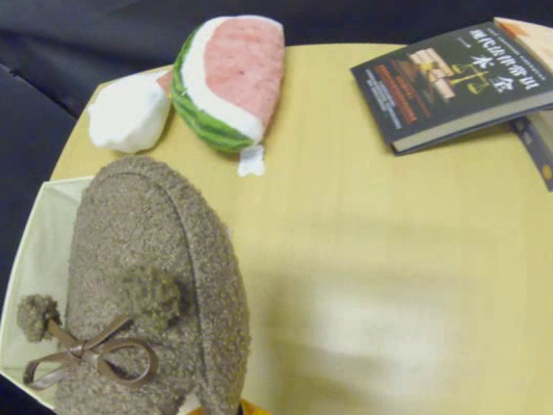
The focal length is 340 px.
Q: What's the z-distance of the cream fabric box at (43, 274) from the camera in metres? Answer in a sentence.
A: The z-distance from the camera to the cream fabric box at (43, 274) is 0.342 m.
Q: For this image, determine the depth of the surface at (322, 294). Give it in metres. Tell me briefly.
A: The camera depth at the surface at (322, 294) is 0.362 m.
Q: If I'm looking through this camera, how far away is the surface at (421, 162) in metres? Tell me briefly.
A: The surface at (421, 162) sits 0.421 m from the camera.
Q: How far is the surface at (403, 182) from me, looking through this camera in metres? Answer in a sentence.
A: The distance between the lens and the surface at (403, 182) is 0.411 m.
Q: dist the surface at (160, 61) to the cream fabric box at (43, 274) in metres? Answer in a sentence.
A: The vector from the surface at (160, 61) to the cream fabric box at (43, 274) has a length of 0.678 m.
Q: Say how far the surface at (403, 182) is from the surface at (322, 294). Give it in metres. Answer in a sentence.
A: The actual distance between the surface at (403, 182) and the surface at (322, 294) is close to 0.194 m.
